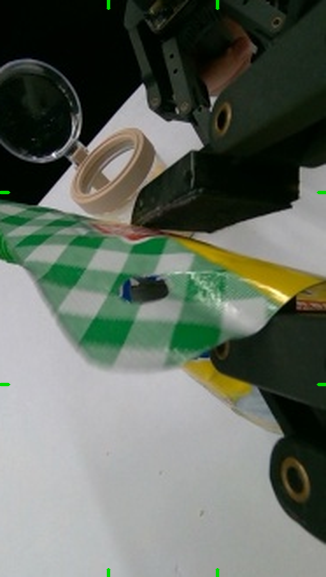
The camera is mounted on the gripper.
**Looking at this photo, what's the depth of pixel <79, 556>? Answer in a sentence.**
The z-distance from the camera to pixel <79, 556> is 10.2 inches.

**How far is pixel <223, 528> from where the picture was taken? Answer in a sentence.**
In camera coordinates, pixel <223, 528> has a depth of 8.5 inches.

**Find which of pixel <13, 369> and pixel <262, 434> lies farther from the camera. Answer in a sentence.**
Of pixel <13, 369> and pixel <262, 434>, the more distant from the viewpoint is pixel <13, 369>.

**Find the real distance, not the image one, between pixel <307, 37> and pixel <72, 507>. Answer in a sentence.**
The direct distance between pixel <307, 37> and pixel <72, 507> works out to 12.4 inches.

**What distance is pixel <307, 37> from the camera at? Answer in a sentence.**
Looking through the camera, pixel <307, 37> is about 2.1 inches away.

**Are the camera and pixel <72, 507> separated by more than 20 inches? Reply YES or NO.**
NO.

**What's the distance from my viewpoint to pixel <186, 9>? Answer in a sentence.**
Pixel <186, 9> sits 8.7 inches from the camera.

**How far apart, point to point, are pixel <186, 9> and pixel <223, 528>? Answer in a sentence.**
Pixel <223, 528> lies at a distance from pixel <186, 9> of about 11.8 inches.

